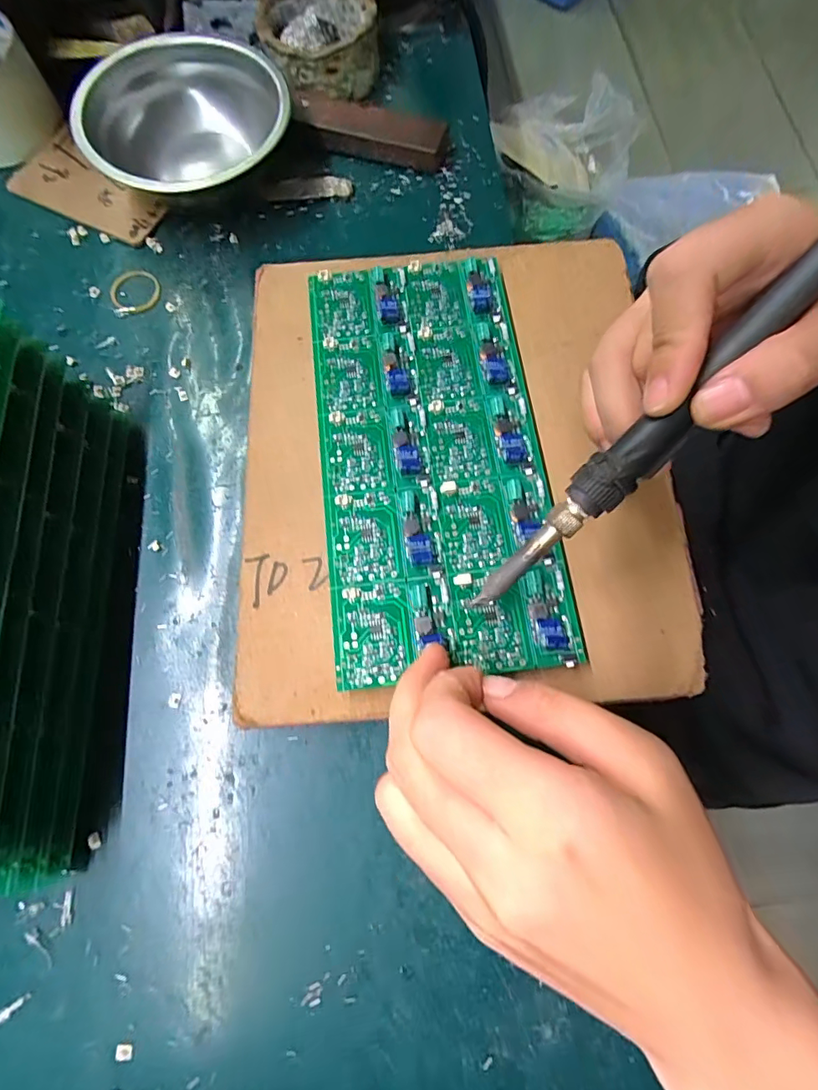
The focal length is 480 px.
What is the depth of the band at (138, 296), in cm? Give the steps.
Edges: (109, 293), (161, 293)
Physical span ≈ 3.3 cm
Span in pixels = 161 − 109 = 52 px
Distance = focal length × physical span / span in pixels = 480 × 3.3 / 52 = 30.5 cm
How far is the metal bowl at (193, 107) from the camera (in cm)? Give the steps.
Edges: (69, 117), (291, 117)
Physical span ≈ 14.4 cm
Span in pixels = 291 − 69 = 222 px
Distance = focal length × physical span / span in pixels = 480 × 14.4 / 222 = 31.1 cm
